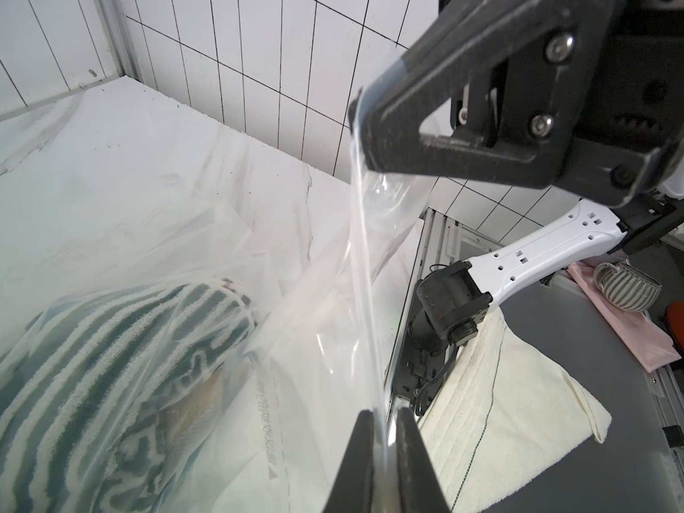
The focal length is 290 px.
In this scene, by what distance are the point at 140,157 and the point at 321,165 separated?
0.327 metres

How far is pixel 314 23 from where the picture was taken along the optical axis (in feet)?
1.604

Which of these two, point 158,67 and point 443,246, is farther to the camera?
point 158,67

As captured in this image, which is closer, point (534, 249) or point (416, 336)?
point (534, 249)

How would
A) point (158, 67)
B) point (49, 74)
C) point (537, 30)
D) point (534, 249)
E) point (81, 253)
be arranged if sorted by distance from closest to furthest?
point (537, 30) < point (534, 249) < point (81, 253) < point (49, 74) < point (158, 67)

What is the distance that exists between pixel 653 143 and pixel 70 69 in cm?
82.7

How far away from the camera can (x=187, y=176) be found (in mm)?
526

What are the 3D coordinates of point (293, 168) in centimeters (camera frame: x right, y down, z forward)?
(-9.3, -16.6, 59.8)

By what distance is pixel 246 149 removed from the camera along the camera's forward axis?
0.599 meters

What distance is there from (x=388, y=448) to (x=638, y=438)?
64.0 centimetres

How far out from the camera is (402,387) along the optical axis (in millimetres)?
389

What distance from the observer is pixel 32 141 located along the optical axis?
0.494 meters

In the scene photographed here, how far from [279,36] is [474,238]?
20.66 inches

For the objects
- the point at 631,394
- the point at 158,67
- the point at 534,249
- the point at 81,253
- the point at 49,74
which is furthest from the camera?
the point at 158,67

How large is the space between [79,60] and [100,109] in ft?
0.358

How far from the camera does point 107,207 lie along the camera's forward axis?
45.8 cm

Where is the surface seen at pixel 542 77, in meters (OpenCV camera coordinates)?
(0.067, -0.056, 0.089)

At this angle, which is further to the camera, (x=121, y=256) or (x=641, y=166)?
(x=121, y=256)

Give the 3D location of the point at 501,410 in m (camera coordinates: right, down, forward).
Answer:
(0.237, 0.213, 0.400)

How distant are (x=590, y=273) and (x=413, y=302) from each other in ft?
1.538

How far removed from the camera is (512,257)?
342mm

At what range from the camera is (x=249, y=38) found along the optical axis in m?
0.544

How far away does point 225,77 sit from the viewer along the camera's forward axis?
2.000 feet
